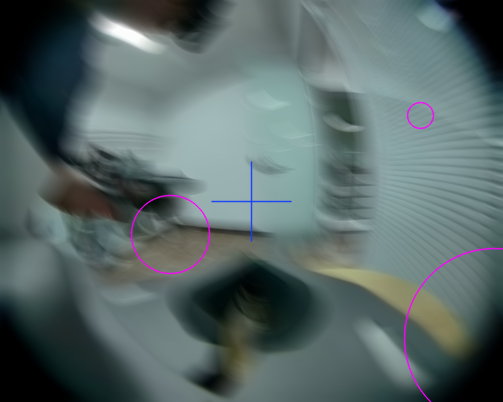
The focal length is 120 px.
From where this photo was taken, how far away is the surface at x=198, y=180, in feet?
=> 6.6ft
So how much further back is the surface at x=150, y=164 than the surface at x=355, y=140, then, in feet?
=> 2.8ft
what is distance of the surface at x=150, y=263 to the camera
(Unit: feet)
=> 4.0ft
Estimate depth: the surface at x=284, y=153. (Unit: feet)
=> 3.5ft
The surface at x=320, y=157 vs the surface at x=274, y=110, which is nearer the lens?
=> The surface at x=274, y=110
